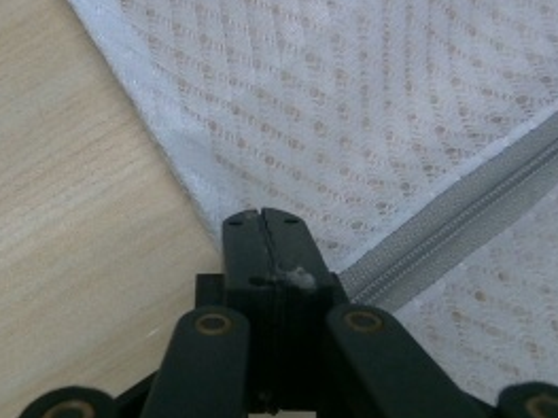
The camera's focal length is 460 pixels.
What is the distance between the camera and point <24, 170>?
10.6 centimeters

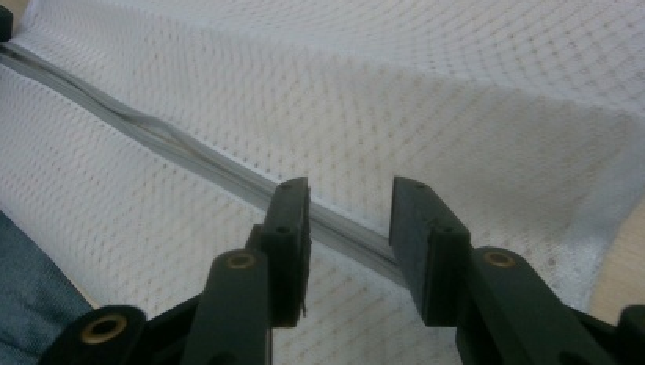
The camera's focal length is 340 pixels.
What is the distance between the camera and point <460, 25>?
16.3 centimeters

